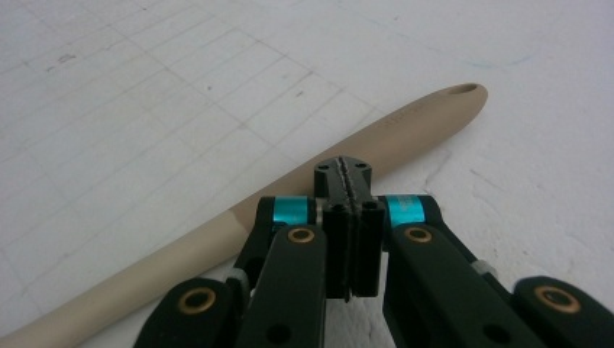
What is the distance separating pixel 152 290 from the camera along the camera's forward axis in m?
0.08

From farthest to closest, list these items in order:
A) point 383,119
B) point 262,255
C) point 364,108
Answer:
1. point 364,108
2. point 383,119
3. point 262,255

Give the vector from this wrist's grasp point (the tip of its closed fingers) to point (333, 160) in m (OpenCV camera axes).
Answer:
(-0.001, -0.010, -0.021)

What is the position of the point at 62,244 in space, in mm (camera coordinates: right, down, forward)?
(-86, 25, 110)

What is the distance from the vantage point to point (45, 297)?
0.10 metres

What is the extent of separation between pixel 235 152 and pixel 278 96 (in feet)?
0.12

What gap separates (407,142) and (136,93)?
5.04 inches

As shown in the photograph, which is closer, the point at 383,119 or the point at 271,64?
the point at 383,119

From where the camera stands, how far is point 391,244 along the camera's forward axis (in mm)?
66

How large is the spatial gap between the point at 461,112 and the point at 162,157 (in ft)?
0.40

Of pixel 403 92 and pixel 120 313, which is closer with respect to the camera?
pixel 120 313

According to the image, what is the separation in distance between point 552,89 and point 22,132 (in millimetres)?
250

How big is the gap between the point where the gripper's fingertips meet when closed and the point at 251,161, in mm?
38

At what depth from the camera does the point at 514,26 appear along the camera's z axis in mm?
186

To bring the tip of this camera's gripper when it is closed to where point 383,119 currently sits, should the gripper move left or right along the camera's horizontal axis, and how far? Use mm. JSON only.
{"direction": "right", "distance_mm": 20}

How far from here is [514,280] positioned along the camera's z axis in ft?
0.34

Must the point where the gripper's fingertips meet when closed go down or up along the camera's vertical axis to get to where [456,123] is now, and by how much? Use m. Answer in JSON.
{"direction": "up", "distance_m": 0.026}

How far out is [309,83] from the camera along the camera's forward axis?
0.515 feet

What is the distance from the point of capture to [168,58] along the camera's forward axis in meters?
0.17

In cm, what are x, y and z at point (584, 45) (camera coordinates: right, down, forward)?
(15.6, -7.2, 17.6)

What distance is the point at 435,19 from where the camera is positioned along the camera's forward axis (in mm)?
189

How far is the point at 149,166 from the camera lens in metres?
0.13

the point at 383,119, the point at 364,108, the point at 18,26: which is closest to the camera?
the point at 383,119

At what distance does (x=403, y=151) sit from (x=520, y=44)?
124 mm

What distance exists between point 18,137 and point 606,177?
0.817ft

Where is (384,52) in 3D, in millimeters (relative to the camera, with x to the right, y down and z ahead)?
(42, -66, 171)

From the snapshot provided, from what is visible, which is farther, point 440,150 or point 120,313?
point 440,150
